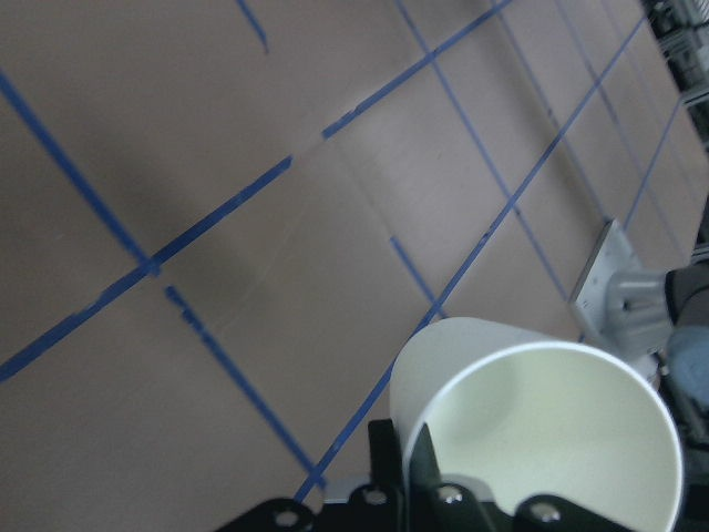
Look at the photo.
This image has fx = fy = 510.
How far does the spot at pixel (280, 47) lie from the point of view of this shot?

54.8 cm

Distance of the spot at pixel (8, 502) relative to the spot at pixel (280, 47)?

46.8 cm

depth of the spot at pixel (8, 502)

33.7 cm

Could you estimate how far the spot at pixel (458, 489) is from the camera?

11.4 cm

Okay, how far behind the spot at pixel (566, 447) does the spot at pixel (357, 201) sit?

38.6 cm

Estimate how far from the lens the spot at pixel (117, 33) is.

44.4 cm

